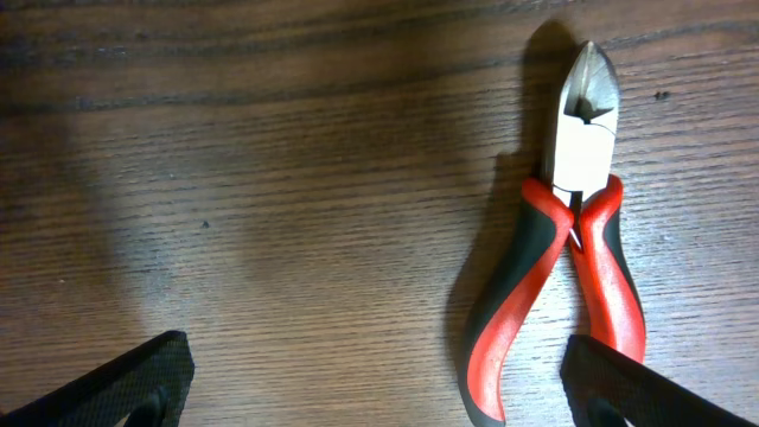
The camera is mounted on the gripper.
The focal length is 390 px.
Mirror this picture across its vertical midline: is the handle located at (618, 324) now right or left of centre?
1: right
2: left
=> 2
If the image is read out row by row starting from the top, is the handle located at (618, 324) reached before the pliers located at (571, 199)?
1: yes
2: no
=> 2
